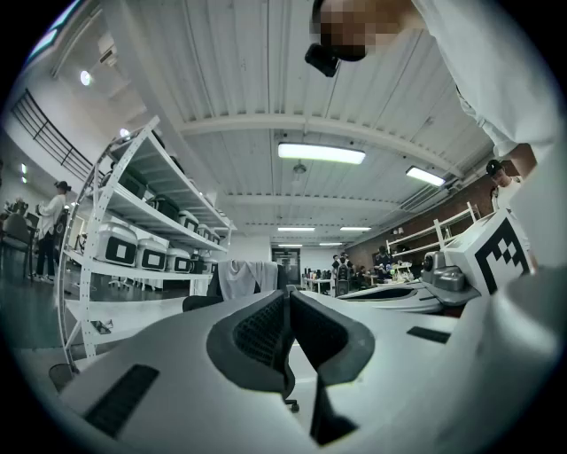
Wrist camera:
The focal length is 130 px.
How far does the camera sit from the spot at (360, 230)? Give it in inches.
163 in
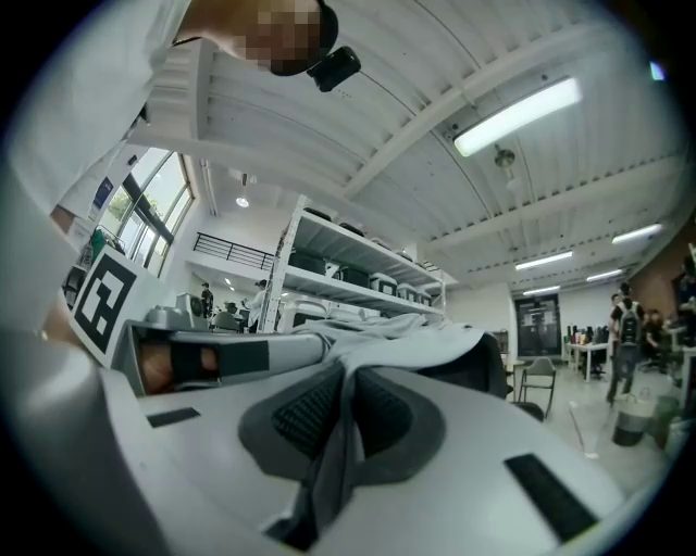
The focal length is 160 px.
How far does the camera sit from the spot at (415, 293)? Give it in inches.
72 in
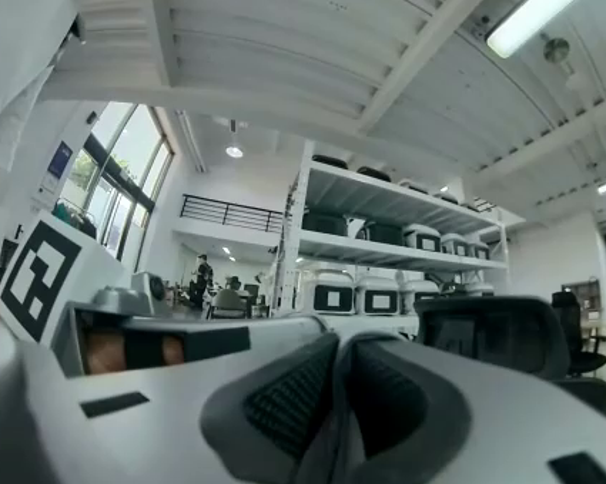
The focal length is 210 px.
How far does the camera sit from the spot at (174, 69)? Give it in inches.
59 in
